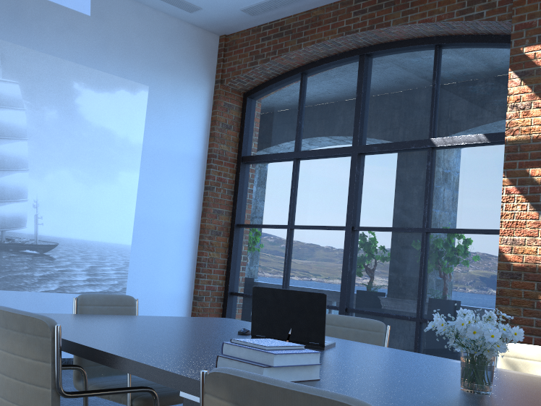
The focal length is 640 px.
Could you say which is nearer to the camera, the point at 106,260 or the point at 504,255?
the point at 504,255

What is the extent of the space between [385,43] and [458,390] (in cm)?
489

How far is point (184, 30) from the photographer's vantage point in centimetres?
756

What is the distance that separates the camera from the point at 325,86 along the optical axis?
7245mm

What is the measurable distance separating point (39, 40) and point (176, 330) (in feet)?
13.3

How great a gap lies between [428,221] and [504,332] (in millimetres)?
3880

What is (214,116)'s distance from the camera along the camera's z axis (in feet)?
25.6

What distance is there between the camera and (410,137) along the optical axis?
250 inches

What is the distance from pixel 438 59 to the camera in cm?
624

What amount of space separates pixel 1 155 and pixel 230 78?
2.90 metres

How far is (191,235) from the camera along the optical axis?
7592 mm

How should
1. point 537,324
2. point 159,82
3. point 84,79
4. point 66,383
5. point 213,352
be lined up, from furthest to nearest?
1. point 159,82
2. point 84,79
3. point 66,383
4. point 537,324
5. point 213,352

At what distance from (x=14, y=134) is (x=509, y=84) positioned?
14.6ft

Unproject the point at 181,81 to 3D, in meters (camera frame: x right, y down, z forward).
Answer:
(-1.05, -1.43, 7.51)

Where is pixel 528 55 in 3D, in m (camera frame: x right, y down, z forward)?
(2.02, -1.16, 5.14)

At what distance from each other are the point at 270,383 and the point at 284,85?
6.48 meters

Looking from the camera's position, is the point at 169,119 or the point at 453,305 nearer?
the point at 453,305

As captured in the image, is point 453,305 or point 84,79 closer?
point 453,305

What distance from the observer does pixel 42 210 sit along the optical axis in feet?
20.5

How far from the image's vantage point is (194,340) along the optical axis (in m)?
3.05

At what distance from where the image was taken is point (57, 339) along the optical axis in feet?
7.72

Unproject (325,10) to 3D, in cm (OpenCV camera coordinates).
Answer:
(57, -202, 678)

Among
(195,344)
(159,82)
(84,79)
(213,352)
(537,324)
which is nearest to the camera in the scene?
(213,352)
